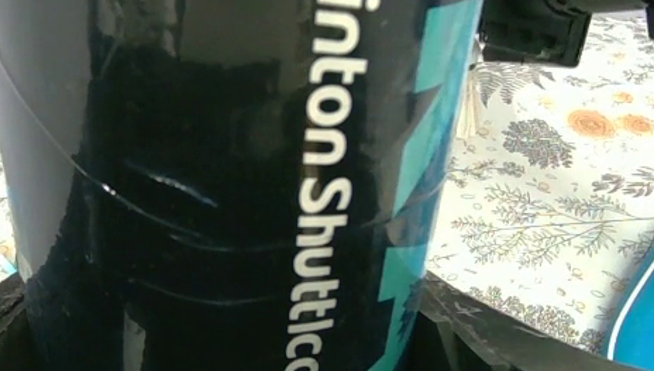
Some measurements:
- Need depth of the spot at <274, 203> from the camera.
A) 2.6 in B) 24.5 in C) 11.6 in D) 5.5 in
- A)
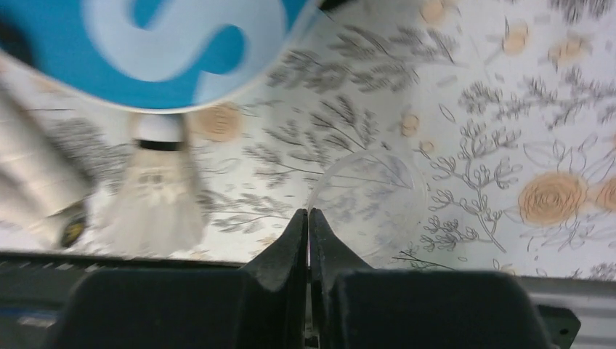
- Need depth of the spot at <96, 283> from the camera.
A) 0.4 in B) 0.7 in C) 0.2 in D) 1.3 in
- D)
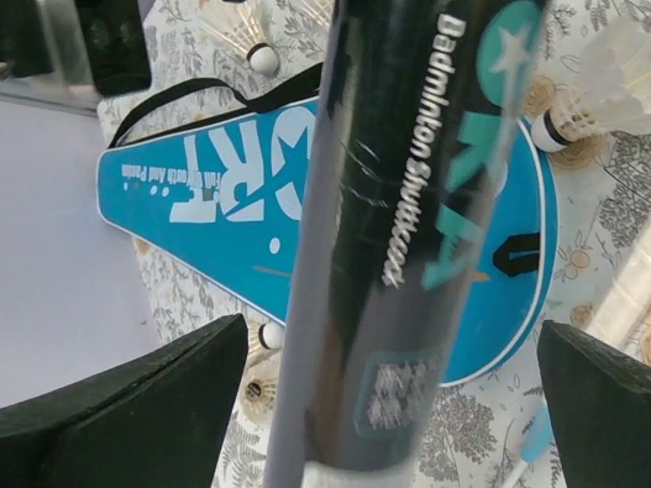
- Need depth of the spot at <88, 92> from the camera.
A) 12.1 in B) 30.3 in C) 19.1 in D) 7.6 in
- D)
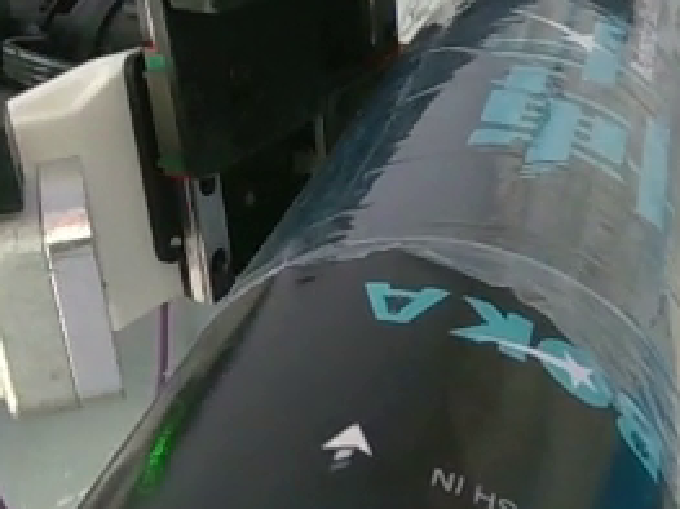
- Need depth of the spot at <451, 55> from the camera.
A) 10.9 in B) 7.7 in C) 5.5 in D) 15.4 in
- B)
